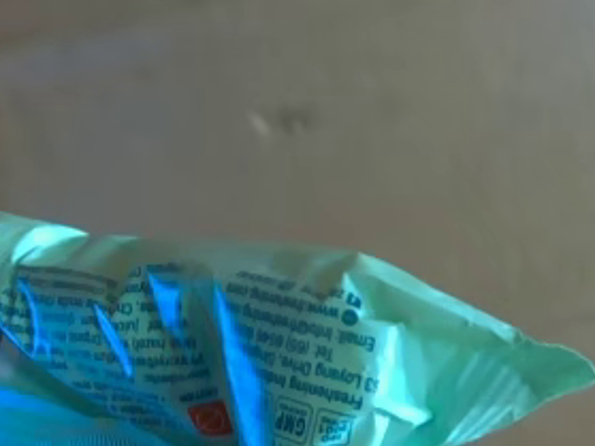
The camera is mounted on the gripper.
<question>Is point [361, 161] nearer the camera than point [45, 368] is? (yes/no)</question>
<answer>no</answer>
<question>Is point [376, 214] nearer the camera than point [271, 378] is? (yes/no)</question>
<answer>no</answer>
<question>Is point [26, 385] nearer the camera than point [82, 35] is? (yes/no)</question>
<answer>yes</answer>
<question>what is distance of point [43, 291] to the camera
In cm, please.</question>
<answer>About 9.5 cm from the camera.</answer>
